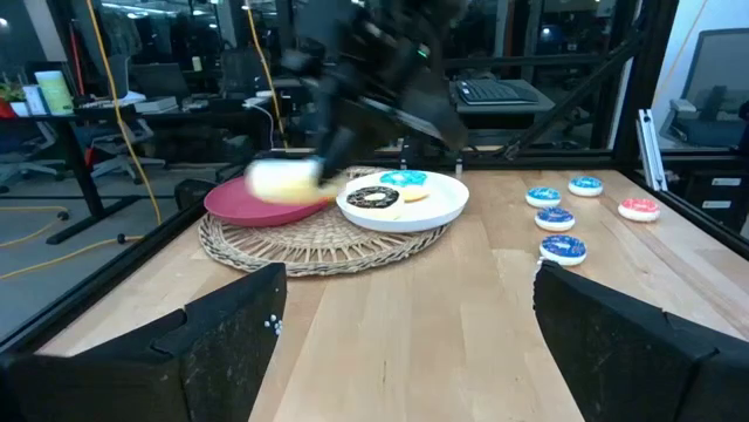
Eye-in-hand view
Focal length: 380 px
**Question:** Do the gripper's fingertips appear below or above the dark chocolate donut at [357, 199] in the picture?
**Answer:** below

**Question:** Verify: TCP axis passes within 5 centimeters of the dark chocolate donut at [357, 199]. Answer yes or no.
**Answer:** no

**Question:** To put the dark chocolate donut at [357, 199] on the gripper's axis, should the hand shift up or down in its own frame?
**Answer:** down

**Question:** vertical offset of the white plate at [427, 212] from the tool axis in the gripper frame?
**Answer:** down 11.5 centimeters

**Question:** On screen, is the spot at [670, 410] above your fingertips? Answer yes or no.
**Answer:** no

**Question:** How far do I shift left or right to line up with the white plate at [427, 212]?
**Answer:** right 5.5 centimeters

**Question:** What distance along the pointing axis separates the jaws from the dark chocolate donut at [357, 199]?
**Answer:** 41.3 centimeters

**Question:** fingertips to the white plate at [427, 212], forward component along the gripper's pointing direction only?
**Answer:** 38.3 centimeters

